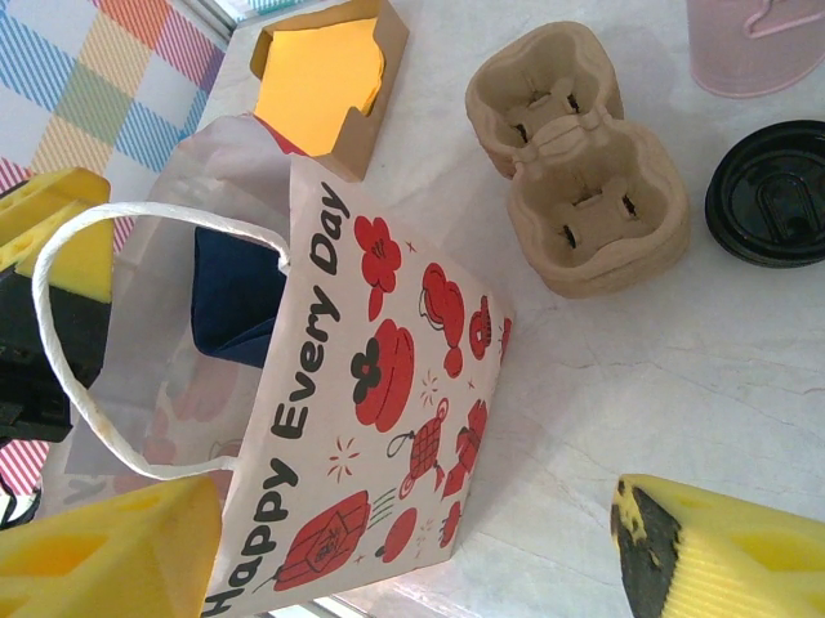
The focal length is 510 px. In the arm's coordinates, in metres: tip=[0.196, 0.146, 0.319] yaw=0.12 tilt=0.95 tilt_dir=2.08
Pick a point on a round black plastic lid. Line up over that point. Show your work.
Round black plastic lid: at (774, 193)
Going straight down, the gripper lands at: (632, 513)
Error right in the picture ≈ 0.125 m
Error up in the picture ≈ 0.192 m
Picture right, in the arm's axes = (cos(yaw), sin(yaw)) = (cos(0.12), sin(0.12)) = (0.993, 0.120)
Picture up, in the arm's axes = (-sin(yaw), cos(yaw)) = (-0.120, 0.993)
Move = error right × picture right + error up × picture up = 0.125 × (0.993, 0.120) + 0.192 × (-0.120, 0.993) = (0.101, 0.206) m
Goal = tip + move = (0.196, 0.146) + (0.101, 0.206) = (0.297, 0.352) m
Length of the move = √(0.101² + 0.206²) = 0.229 m
Lined up already (within 0.02 m)? 0.229 ≥ 0.02, so no
